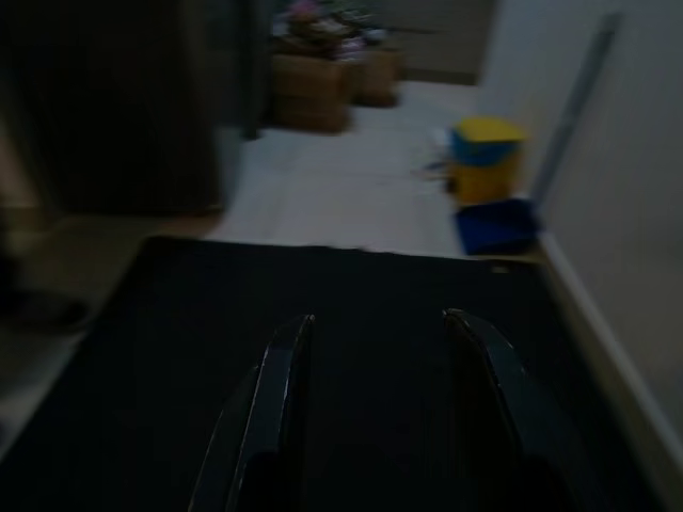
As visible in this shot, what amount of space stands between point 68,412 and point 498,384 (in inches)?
40.50

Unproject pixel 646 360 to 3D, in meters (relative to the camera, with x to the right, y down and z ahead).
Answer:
(0.622, 0.220, 0.889)

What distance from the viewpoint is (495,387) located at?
3.08 inches

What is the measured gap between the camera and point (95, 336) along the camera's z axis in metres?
1.012

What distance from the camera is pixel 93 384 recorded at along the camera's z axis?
3.015ft

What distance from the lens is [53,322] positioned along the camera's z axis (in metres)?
1.009

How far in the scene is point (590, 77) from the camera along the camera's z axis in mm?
1132

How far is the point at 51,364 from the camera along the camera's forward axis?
3.163ft

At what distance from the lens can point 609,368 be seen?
970 mm

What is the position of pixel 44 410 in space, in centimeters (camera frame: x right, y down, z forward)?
(-60.0, 31.8, 87.9)

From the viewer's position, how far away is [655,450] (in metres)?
0.838

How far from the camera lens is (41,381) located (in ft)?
3.062

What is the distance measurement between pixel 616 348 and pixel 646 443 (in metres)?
0.193

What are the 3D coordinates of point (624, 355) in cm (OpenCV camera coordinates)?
(61.2, 22.3, 94.1)
